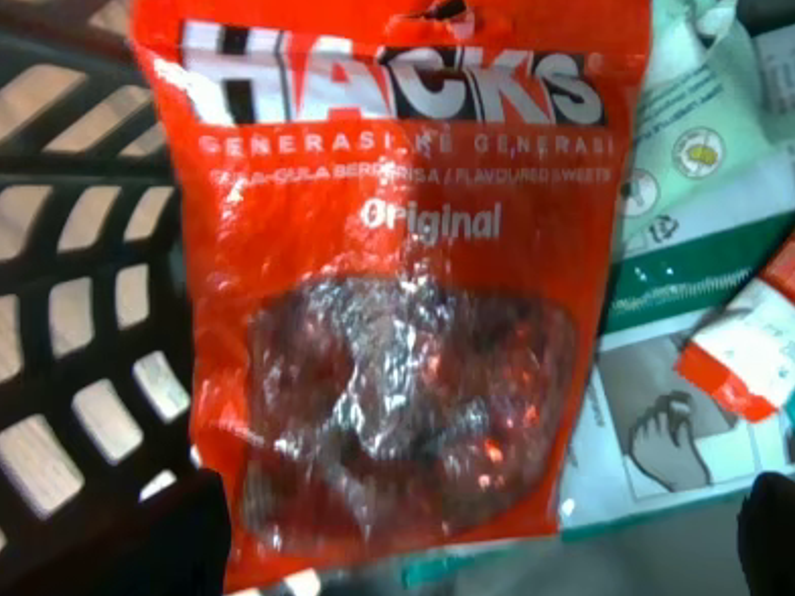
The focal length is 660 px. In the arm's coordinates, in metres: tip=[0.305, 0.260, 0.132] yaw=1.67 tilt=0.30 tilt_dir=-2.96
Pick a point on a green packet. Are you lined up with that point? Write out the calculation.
Green packet: pixel (706, 130)
Where the gripper would land: (481, 376)
Error right in the image ≈ 0.056 m
Error up in the image ≈ 0.058 m
Image right, in the arm's axes = (cos(yaw), sin(yaw)) = (cos(1.67), sin(1.67)) = (-0.099, 0.995)
Image up, in the arm's axes = (-sin(yaw), cos(yaw)) = (-0.995, -0.099)
Move = error right × image right + error up × image up = 0.056 × (-0.099, 0.995) + 0.058 × (-0.995, -0.099) = (-0.063, 0.050) m
New position = tip + move = (0.305, 0.260) + (-0.063, 0.050) = (0.242, 0.310) m
Length of the move = √((-0.063)² + 0.050²) = 0.080 m
Lined up (within 0.02 m)? 0.080 ≥ 0.02, so no
